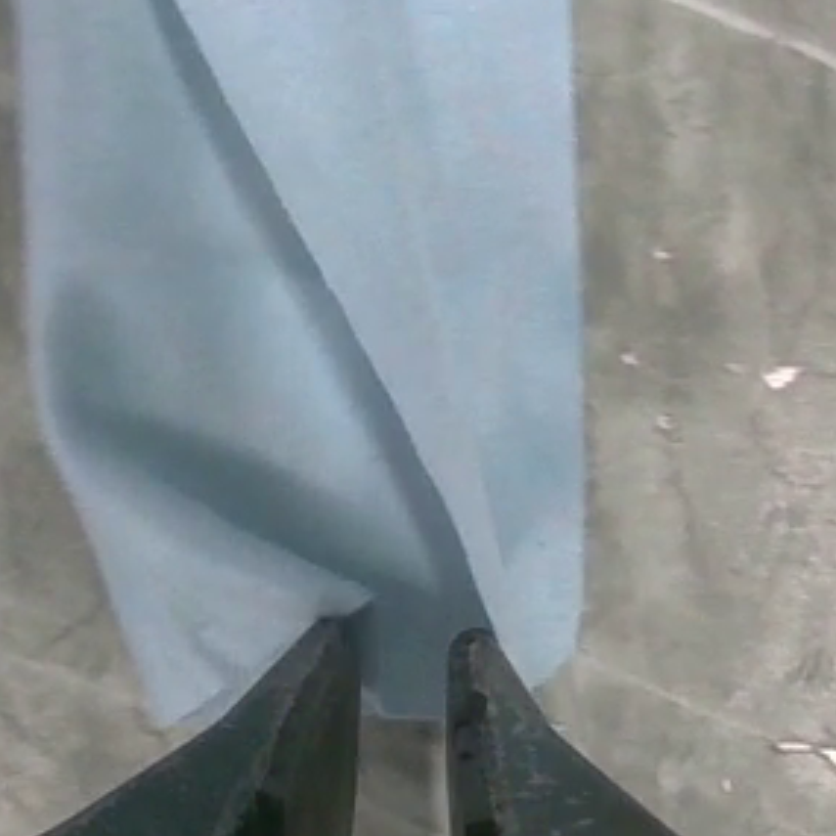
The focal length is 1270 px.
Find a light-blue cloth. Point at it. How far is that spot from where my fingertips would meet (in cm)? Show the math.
Where the fingertips would meet: pixel (399, 644), depth ≈ 14.9 cm
Light-blue cloth: pixel (303, 324), depth ≈ 15.0 cm
Forward = object depth - fingertip depth = 15.0 - 14.9 = 0.1 cm
Right of the fingertips ≈ -1.1 cm
Down from the fingertips ≈ -3.8 cm
Distance = √(forward² + right² + down²) = √(0.1² + (-1.1)² + (-3.8)²) = 4.0 cm
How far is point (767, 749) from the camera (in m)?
0.162
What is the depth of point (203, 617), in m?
0.155
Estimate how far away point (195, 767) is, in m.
0.097
